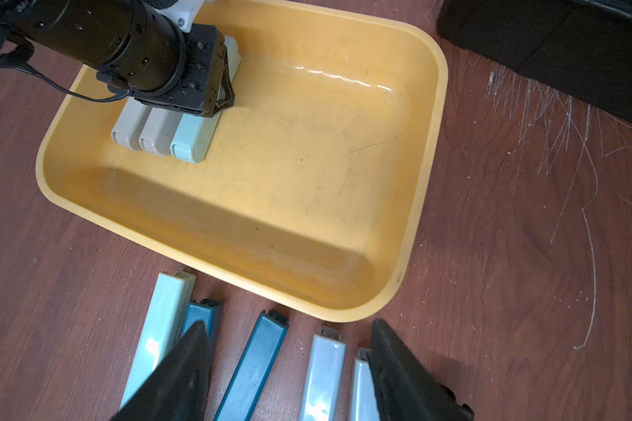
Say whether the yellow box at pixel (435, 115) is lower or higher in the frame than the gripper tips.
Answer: higher
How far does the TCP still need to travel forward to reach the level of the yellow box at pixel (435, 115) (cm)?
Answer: around 15.7 cm
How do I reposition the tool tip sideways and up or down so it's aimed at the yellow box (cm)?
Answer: right by 11.4 cm, then up by 3.7 cm
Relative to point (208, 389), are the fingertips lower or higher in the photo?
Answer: higher
